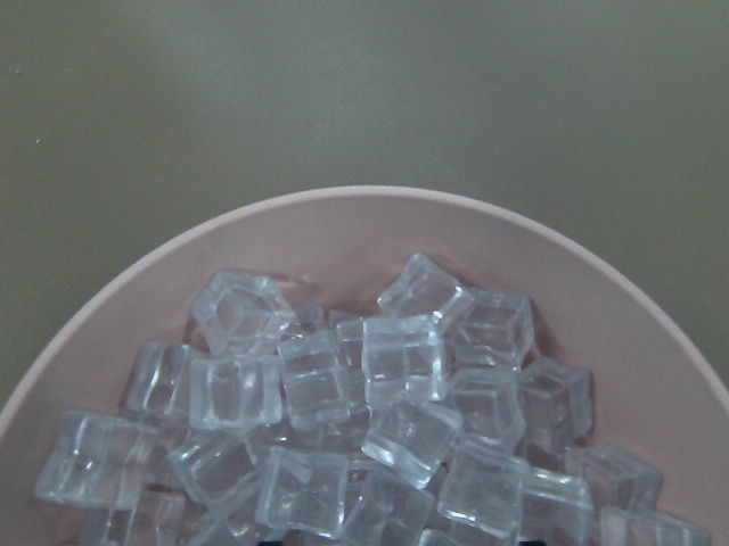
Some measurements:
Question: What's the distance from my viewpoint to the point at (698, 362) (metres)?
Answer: It's about 0.183 m away.

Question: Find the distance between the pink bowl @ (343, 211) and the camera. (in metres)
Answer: I'd estimate 0.190 m.

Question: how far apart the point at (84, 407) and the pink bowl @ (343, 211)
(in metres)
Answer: Around 0.111 m, point to point.

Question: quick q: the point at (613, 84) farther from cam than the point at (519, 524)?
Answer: yes

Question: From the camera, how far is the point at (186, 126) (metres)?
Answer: About 0.296 m.

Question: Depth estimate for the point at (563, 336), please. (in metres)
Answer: About 0.202 m.

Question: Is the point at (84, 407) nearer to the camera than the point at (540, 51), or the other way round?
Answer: The nearer one is the point at (84, 407).

